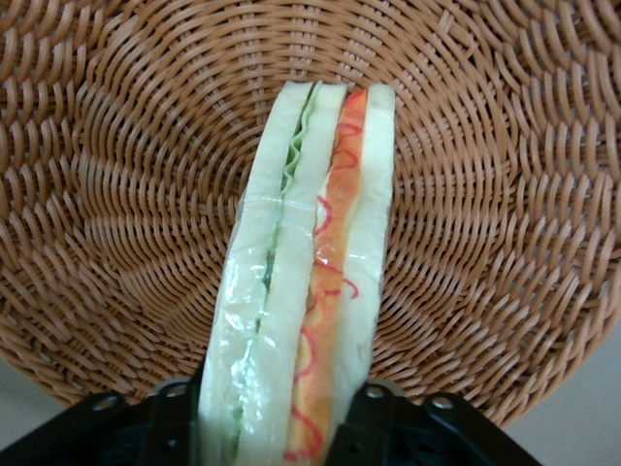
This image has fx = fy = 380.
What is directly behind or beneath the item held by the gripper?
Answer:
A woven wicker basket
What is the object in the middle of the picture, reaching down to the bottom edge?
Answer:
A wrapped sandwich
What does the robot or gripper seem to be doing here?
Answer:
It seems to be picking up a food item from a basket or placing it in one.
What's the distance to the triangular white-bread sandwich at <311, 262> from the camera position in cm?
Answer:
11.5 centimeters.
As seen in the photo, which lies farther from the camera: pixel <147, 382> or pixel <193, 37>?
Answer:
Pixel <147, 382>.
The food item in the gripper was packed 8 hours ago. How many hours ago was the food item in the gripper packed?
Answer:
It was packed 8 hours ago.
